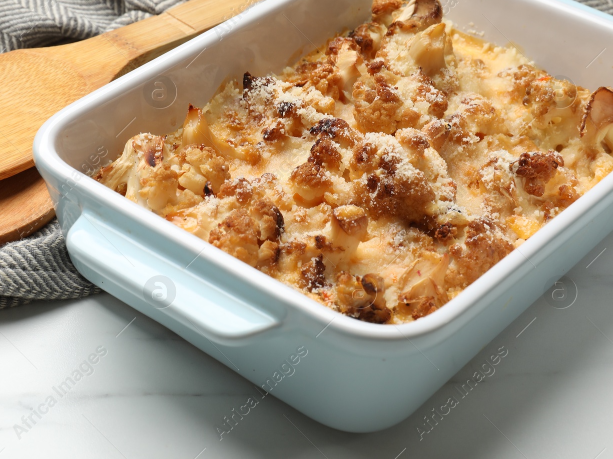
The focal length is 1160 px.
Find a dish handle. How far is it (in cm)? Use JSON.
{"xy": [160, 282], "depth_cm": 44.0}
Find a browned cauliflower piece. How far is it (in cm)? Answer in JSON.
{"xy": [395, 189], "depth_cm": 47.8}
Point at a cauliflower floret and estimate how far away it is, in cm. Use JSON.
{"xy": [142, 173], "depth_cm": 48.2}
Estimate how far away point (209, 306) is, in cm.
43.1
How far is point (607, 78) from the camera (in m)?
0.56
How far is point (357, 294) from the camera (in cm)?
44.0
